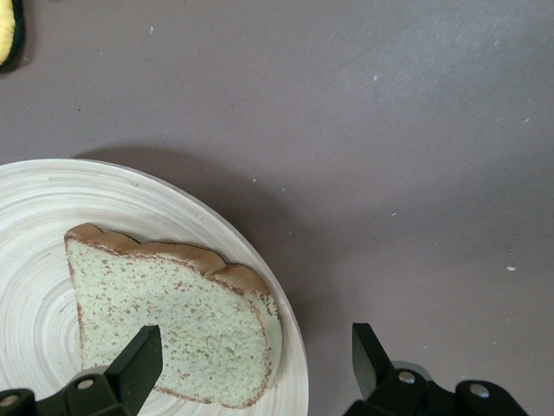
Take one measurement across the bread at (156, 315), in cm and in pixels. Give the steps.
Physical size: about 13.2 cm
Edge pixels: (77, 298), (281, 342)
Size in the image = sqrt((281 - 77)^2 + (342 - 298)^2) = 209 px
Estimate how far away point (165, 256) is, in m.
0.19
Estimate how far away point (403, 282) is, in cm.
22.3
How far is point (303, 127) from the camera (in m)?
0.21
